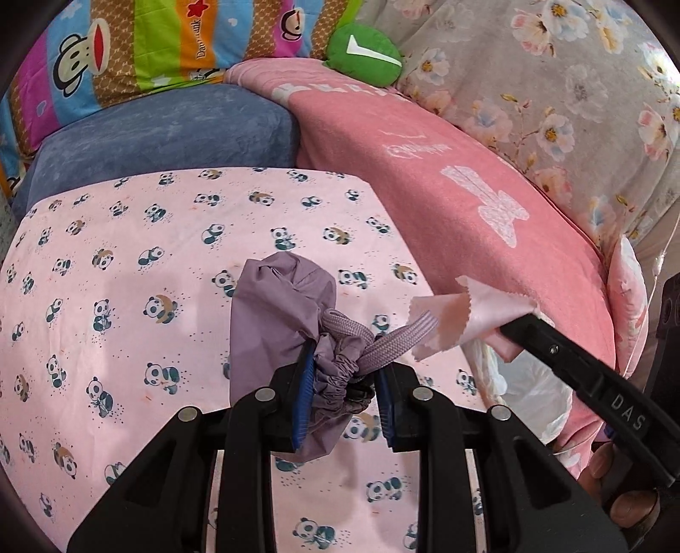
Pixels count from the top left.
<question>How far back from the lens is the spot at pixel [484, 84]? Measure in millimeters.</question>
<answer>689</answer>
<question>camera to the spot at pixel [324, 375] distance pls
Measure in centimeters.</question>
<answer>10.9</answer>
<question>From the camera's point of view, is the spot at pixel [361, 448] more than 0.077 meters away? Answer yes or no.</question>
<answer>Yes.</answer>
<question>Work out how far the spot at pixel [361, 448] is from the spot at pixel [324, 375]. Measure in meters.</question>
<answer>0.137</answer>
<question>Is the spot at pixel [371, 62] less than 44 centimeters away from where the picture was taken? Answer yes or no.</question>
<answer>No.</answer>
